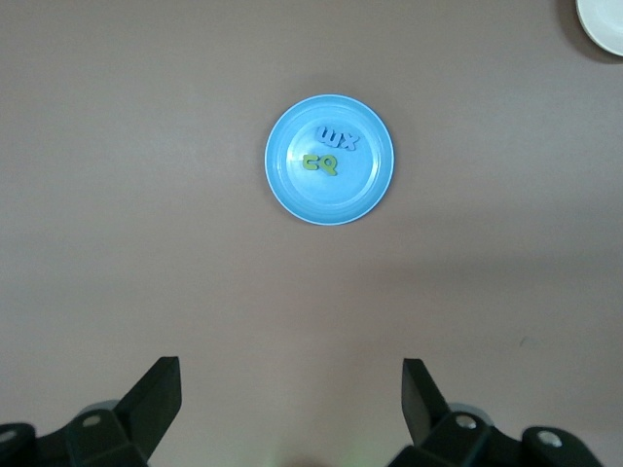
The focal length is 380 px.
Need the camera-distance difference: the spot at 173,289 minus the spot at 121,435. Roughly is fine.
The gap is 55 centimetres.
Judging from the image, how far is the spot at 173,289 from the spot at 50,372? Roughly is fine.
Roughly 29 centimetres in a straight line.
Tell me the distance from the viewpoint to the spot at 516,347. Roughly is fine.
The depth is 65 centimetres.
From the camera, how far is the spot at 492,180? Roughly is fine.
Approximately 60 centimetres.
Which would the camera see as farther away: the spot at 300,59 or the spot at 50,372?
The spot at 50,372 is the more distant one.
What's the camera's distance to the spot at 140,317? Roughly is fine.
It's roughly 66 centimetres from the lens.
